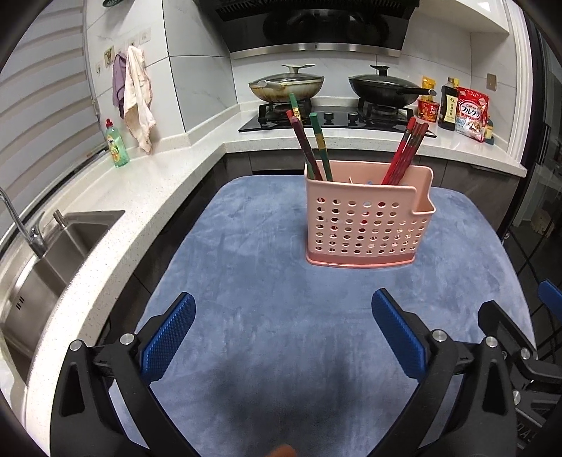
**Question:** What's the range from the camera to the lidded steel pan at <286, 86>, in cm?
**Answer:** 67.7

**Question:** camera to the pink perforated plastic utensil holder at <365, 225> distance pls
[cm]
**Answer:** 26.7

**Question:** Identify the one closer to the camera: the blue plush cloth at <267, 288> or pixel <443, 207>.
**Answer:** blue plush cloth at <267, 288>

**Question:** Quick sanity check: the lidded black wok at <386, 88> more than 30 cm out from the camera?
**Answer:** yes

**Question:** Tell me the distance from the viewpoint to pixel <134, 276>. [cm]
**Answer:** 33.6

